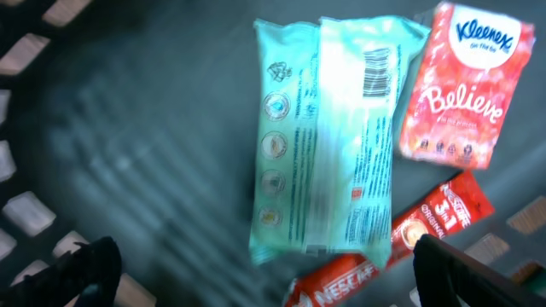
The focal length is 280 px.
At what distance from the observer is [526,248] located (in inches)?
5.93

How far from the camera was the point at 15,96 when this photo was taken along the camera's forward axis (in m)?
0.136

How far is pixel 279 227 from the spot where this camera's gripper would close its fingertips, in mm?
52

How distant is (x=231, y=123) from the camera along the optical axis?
0.518 feet

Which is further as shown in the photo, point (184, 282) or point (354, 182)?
point (184, 282)

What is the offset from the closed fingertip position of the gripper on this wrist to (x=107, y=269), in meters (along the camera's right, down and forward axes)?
(-0.049, 0.001, -0.014)

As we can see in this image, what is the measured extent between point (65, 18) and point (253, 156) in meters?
0.110

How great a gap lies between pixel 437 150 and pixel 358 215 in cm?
5.1

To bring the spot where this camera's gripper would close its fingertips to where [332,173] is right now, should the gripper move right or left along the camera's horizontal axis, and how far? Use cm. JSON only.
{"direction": "right", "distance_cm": 3.0}

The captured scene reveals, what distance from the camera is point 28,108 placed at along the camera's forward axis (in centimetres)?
14.2

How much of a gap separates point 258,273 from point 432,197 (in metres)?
0.117

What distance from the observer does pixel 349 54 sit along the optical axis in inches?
5.11

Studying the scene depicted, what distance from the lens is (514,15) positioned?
0.155 m

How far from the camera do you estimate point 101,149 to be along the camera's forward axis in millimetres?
156

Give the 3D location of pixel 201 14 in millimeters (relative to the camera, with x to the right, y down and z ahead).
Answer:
(-37, -73, 144)

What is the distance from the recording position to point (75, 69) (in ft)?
0.464

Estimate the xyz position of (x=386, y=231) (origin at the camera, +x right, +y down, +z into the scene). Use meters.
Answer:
(0.059, 0.040, 0.143)

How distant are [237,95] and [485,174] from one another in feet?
0.514

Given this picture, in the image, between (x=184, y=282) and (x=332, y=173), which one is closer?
(x=332, y=173)

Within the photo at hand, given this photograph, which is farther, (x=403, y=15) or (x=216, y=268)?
(x=216, y=268)

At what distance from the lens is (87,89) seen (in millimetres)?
147

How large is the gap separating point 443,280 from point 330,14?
133 mm

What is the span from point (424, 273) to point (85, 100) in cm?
17.4

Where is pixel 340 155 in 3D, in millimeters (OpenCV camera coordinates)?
(33, 1, 136)

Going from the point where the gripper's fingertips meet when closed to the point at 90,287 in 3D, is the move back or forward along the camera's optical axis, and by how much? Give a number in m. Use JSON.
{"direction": "back", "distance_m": 0.020}
